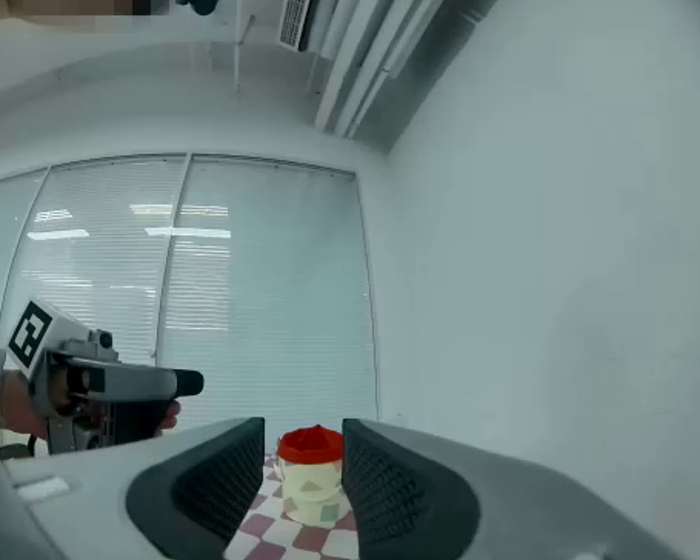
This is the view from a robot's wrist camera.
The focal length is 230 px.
Report the point-to-point distance between the surface at x=500, y=242 and the container at x=311, y=473. No need to be exact.
Answer:
107 centimetres
What distance separates the container at x=311, y=473 from the camera? No need to be exact.
Answer:
41 centimetres
Find the depth of the surface at x=171, y=157. No need to be exact.
Answer:
114 centimetres
What is the Euclidean distance between the surface at x=368, y=157 and the surface at x=163, y=148? No need to be exact.
Answer:
143 centimetres
